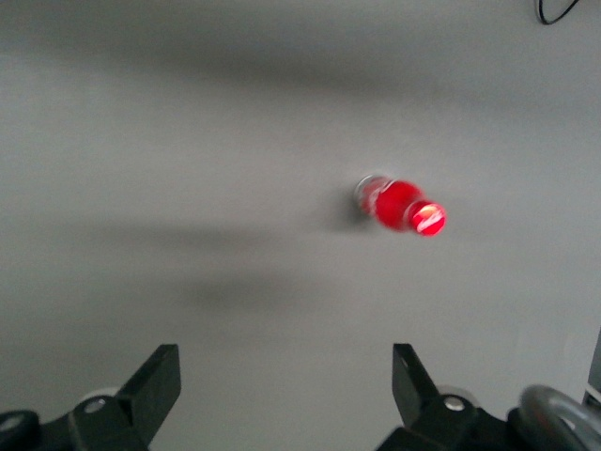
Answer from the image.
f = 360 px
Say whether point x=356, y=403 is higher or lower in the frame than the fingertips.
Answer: Lower
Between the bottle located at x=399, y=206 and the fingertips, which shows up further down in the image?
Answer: The fingertips
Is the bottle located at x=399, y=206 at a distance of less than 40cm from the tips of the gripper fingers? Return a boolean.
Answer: True
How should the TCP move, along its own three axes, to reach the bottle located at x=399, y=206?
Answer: 9.3cm right / 4.9cm up / 17.7cm forward
